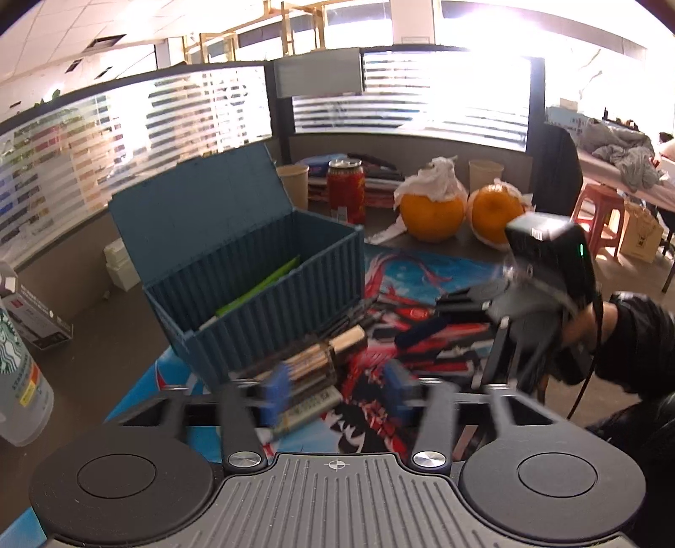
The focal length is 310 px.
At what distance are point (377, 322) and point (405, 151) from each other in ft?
1.591

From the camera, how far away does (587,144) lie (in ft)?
4.830

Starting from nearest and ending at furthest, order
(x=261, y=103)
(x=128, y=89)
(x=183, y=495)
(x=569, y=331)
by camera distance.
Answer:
1. (x=183, y=495)
2. (x=569, y=331)
3. (x=128, y=89)
4. (x=261, y=103)

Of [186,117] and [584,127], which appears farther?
[584,127]

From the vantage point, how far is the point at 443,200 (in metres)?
0.425

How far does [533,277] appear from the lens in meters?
0.241

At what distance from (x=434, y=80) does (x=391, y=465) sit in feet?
2.329

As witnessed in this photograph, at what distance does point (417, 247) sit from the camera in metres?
0.482

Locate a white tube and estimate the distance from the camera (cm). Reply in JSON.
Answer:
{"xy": [307, 411], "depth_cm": 25.7}

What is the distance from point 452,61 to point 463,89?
6.6cm

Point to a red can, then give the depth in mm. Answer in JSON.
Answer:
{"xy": [346, 189], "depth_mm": 501}

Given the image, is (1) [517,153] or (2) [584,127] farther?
(2) [584,127]

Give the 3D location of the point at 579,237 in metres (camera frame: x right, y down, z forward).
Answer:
(0.173, -0.041, 0.179)

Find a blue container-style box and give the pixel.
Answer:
[262, 287]

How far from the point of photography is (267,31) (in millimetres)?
3129

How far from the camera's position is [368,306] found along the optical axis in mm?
369

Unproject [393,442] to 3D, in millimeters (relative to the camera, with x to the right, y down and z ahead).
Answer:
(44, 121, 237)

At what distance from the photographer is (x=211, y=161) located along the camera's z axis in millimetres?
320

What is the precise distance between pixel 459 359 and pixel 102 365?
42.6 cm

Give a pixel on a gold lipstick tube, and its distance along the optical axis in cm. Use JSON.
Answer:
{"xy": [320, 358], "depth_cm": 26.6}

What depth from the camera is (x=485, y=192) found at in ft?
1.447
